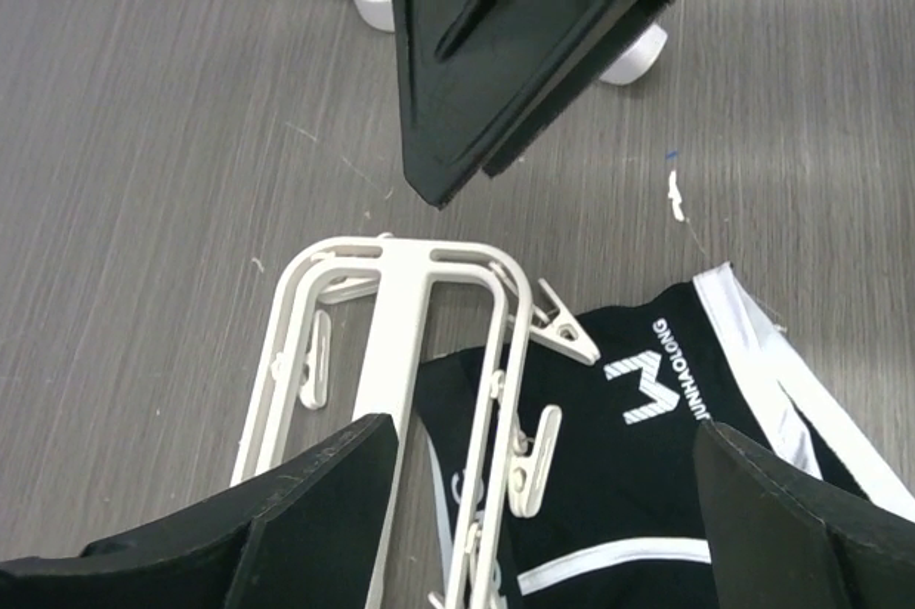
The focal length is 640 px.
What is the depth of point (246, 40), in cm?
43.2
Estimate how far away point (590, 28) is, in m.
0.139
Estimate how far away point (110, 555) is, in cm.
6.9
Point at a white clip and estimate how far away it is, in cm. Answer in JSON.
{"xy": [314, 390], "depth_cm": 33.9}
